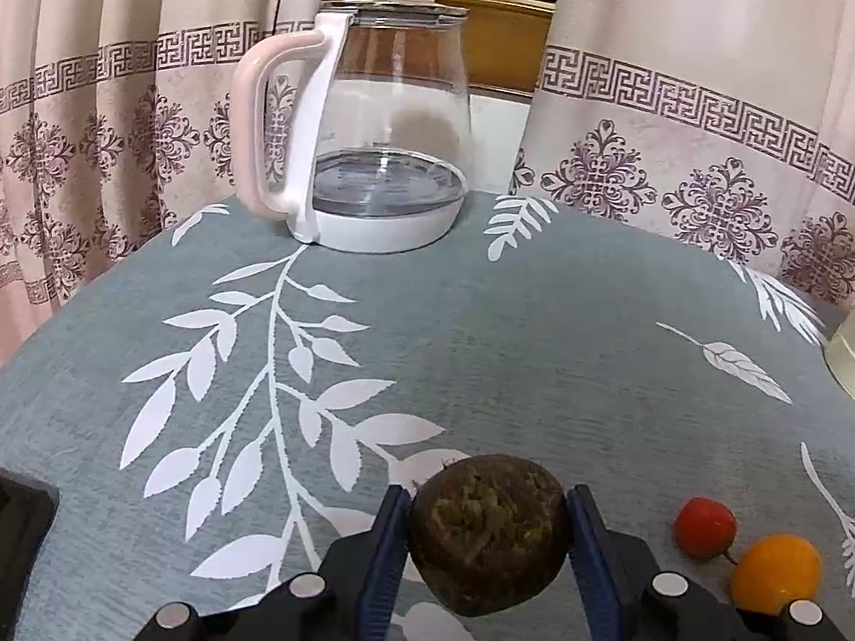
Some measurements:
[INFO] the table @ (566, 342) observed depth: 27.6 centimeters
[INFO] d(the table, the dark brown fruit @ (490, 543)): 19.0 centimeters
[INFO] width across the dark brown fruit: 4.1 centimeters
